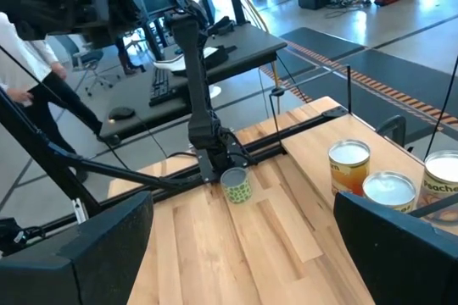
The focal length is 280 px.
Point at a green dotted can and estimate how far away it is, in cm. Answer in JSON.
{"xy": [234, 179], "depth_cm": 64.4}
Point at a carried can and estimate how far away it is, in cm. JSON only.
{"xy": [388, 187], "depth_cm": 40.2}
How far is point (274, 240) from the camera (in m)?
0.551
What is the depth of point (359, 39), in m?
3.191
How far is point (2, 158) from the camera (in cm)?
343.7
